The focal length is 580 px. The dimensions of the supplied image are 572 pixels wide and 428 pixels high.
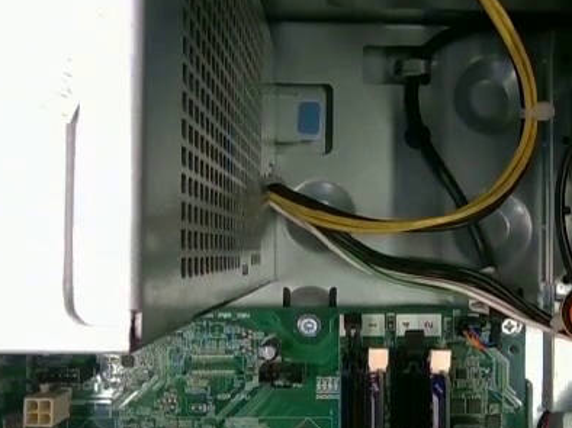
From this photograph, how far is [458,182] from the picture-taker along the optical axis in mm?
217

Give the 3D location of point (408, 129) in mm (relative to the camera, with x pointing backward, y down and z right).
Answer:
(-219, -32, 47)

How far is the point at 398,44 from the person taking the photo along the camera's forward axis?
22.3 cm

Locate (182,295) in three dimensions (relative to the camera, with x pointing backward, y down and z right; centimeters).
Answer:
(-8.9, 1.2, -1.6)

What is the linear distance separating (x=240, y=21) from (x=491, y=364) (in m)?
0.145

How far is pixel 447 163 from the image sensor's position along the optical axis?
0.715 feet

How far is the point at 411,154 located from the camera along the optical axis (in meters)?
0.219

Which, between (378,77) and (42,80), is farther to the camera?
(378,77)

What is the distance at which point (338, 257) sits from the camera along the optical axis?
0.714 ft

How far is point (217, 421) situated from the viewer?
8.23 inches

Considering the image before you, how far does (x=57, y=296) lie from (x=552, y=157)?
0.629ft

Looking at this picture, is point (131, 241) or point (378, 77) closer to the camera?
point (131, 241)

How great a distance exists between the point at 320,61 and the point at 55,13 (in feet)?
0.535

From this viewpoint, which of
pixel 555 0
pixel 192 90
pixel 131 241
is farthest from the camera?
pixel 555 0

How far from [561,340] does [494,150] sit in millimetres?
77

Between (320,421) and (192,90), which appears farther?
(320,421)

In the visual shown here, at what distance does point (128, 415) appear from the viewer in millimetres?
211

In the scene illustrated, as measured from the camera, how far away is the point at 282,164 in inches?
8.80

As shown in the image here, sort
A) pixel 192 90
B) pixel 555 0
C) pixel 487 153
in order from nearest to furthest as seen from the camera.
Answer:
pixel 192 90 → pixel 555 0 → pixel 487 153

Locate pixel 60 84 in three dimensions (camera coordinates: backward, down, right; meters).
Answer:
(-0.071, -0.015, -0.026)

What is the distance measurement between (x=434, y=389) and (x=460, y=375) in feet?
0.073

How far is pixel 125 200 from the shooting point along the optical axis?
0.070 meters
